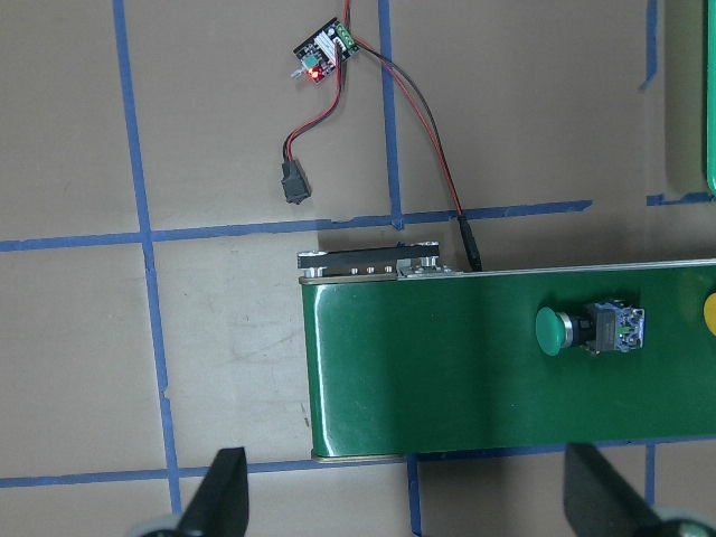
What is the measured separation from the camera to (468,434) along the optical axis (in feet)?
1.440

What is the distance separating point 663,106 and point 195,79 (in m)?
0.435

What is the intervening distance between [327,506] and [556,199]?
0.379 metres

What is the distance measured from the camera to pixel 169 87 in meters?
0.477

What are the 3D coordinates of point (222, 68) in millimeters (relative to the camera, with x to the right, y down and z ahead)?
(-127, -185, 475)

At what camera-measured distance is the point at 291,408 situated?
516mm

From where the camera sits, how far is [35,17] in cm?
46.8

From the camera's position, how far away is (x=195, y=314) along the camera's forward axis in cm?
50.4

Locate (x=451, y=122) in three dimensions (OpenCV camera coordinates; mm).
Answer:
(84, -138, 483)

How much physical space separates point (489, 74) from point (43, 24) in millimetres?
410

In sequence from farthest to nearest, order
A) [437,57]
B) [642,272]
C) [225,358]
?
1. [225,358]
2. [437,57]
3. [642,272]

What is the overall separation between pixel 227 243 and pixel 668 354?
0.402 metres

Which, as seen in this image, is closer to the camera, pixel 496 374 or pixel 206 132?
pixel 496 374

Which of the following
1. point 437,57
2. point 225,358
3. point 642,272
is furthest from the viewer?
point 225,358

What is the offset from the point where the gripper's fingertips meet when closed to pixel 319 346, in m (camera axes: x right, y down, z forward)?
(-0.047, 0.005, 0.271)

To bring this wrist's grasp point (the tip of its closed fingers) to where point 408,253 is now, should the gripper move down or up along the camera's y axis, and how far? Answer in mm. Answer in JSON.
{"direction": "up", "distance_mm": 72}

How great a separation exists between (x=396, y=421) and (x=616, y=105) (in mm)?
352

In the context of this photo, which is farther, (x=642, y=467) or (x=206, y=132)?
(x=642, y=467)

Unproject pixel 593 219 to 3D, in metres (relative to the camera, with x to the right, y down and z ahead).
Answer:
(0.221, -0.048, 0.494)

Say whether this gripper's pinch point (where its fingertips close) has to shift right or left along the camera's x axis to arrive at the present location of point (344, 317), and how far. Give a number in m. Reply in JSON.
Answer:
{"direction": "left", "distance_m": 0.026}

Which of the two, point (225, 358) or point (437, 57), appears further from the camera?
point (225, 358)

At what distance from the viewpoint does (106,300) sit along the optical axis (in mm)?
501

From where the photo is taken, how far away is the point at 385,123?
48.3 centimetres

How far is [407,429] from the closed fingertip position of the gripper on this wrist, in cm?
28.9

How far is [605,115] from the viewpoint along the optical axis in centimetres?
48.2

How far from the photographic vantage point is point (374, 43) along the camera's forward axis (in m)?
0.474

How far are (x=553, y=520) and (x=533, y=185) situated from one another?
341 mm
